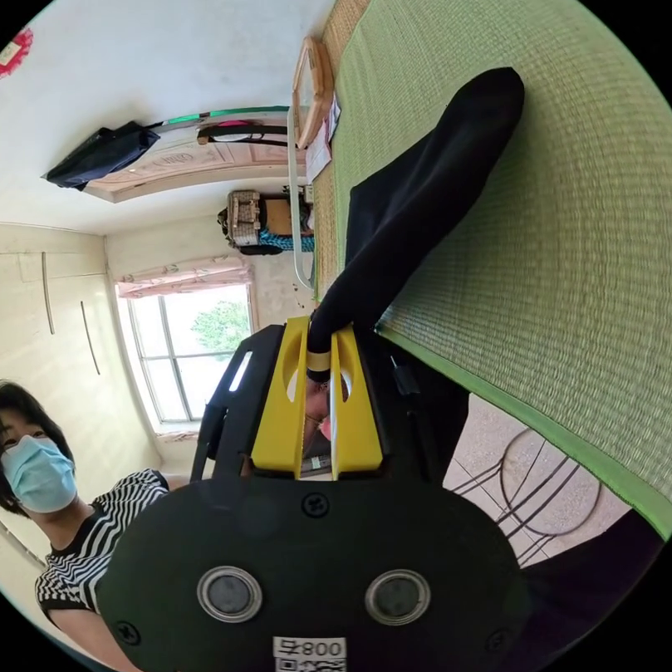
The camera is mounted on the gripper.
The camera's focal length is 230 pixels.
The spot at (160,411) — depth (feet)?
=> 13.7 feet
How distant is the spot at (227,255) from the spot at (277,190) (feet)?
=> 4.7 feet
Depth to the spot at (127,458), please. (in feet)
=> 9.7 feet
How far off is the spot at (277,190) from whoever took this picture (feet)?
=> 8.6 feet
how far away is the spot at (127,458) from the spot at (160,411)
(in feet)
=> 4.5 feet
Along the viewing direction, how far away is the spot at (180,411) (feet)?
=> 14.1 feet
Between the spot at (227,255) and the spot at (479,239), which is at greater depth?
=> The spot at (227,255)
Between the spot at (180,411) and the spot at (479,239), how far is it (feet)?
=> 18.8 feet
